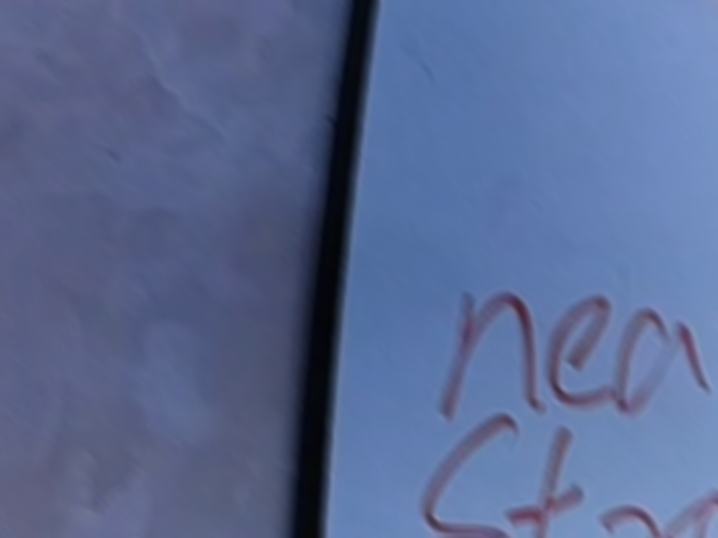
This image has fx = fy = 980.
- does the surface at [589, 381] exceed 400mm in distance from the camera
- no
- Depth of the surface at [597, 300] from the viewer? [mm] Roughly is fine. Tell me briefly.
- Looks like 230mm.
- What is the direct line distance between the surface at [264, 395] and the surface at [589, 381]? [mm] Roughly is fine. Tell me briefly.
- Roughly 76mm.
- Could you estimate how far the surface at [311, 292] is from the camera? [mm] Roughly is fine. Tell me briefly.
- I'd estimate 214mm.
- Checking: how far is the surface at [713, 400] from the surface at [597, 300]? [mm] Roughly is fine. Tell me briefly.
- Around 40mm.
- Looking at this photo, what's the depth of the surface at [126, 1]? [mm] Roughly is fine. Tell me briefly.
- The surface at [126, 1] sits about 218mm away.
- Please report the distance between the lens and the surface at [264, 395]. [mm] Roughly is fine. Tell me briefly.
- Its depth is about 206mm.
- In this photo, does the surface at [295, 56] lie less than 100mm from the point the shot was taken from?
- no
